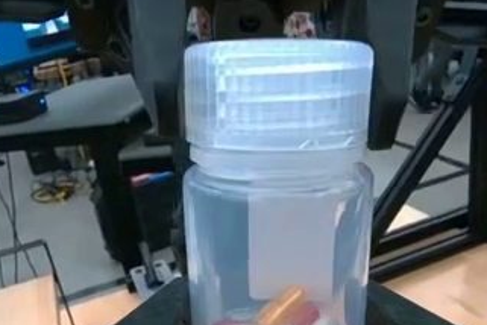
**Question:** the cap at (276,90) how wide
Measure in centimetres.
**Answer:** 1.7 centimetres.

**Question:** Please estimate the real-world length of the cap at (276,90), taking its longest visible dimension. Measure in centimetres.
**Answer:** 2.9 centimetres.

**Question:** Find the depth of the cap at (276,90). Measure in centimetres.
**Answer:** 7.4 centimetres.

